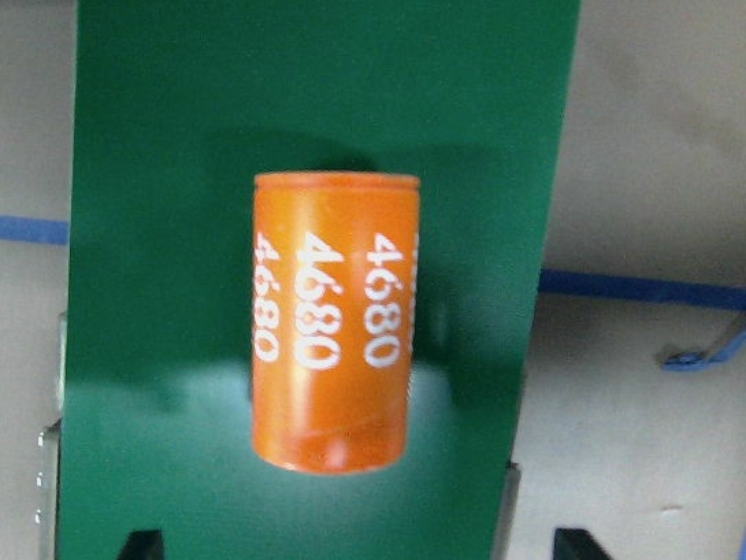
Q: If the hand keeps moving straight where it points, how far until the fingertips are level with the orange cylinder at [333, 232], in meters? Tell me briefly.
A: To be level with the orange cylinder at [333, 232], the gripper must still advance 0.007 m.
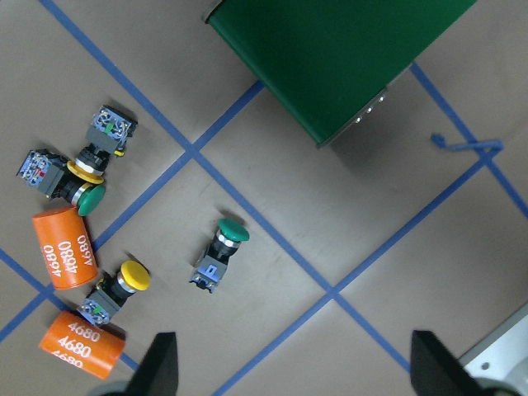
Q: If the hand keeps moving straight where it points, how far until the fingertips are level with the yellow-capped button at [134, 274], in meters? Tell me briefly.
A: To be level with the yellow-capped button at [134, 274], the gripper must still advance 0.255 m.
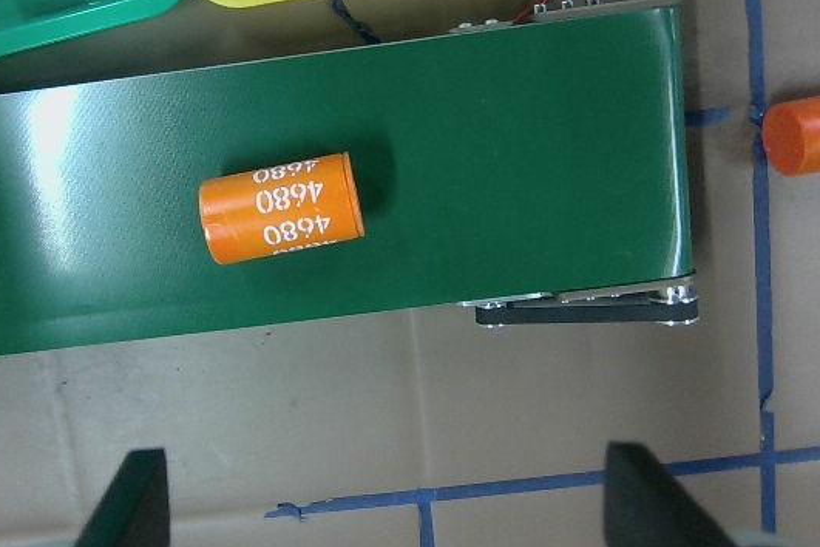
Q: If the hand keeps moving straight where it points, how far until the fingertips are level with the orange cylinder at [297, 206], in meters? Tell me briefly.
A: To be level with the orange cylinder at [297, 206], the gripper must still advance 0.212 m.
